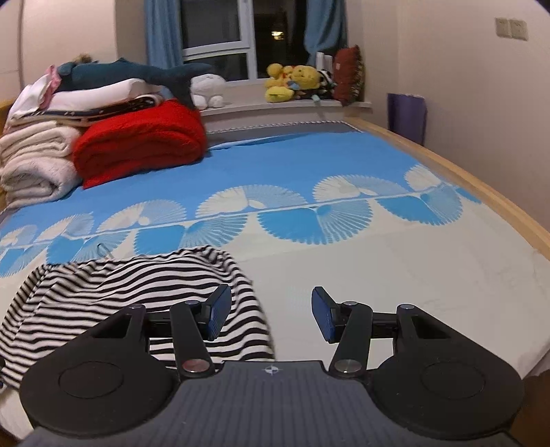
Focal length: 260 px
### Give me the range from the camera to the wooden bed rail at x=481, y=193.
51.9 cm

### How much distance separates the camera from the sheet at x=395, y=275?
37.8 cm

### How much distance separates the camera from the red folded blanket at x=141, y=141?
82.6 cm

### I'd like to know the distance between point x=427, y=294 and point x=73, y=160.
122.0 cm

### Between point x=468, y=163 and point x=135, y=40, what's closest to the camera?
point x=468, y=163

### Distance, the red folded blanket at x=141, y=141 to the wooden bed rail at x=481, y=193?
113.0 cm

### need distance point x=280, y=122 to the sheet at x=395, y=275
121.7 cm

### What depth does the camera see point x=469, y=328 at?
26.7 cm

